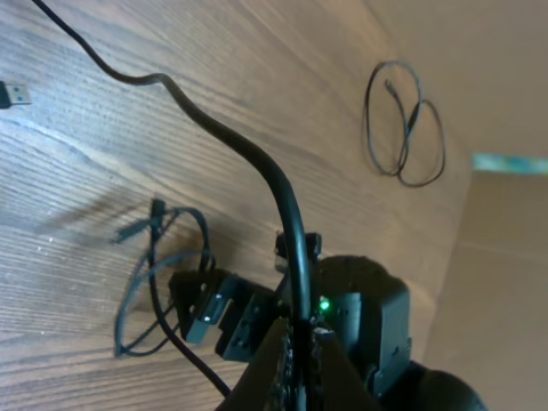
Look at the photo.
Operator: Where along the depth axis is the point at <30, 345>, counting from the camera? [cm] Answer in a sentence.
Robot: The depth is 32.5 cm.
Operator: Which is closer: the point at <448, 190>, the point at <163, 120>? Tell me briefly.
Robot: Going with the point at <163, 120>.
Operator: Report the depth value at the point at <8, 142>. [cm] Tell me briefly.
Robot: Close to 29.5 cm.
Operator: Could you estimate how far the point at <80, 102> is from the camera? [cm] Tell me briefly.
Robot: Looks like 32.3 cm.
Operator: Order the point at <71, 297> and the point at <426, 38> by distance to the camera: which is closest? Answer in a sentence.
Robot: The point at <71, 297> is closer to the camera.
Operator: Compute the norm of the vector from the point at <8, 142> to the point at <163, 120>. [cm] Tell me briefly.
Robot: Best guess: 12.6 cm.
